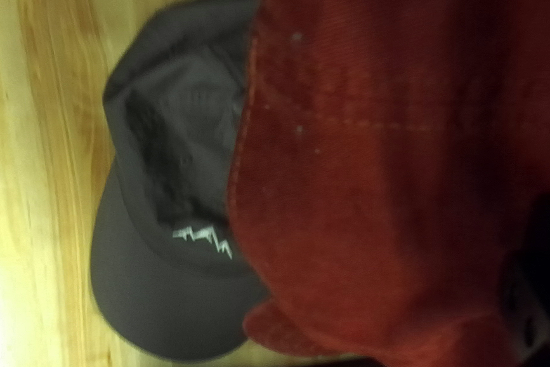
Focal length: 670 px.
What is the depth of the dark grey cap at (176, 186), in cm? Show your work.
True size: about 25.8 cm
Opposite edges: (171, 6), (181, 360)
Size in the image = sqrt((181 - 171)^2 + (360 - 6)^2) = 354 px
Distance from the camera = focal length * true size / size in the image = 670 * 25.8 / 354 = 48.8 cm
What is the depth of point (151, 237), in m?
0.464
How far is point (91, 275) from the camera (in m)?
0.508
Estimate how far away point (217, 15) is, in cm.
45.1
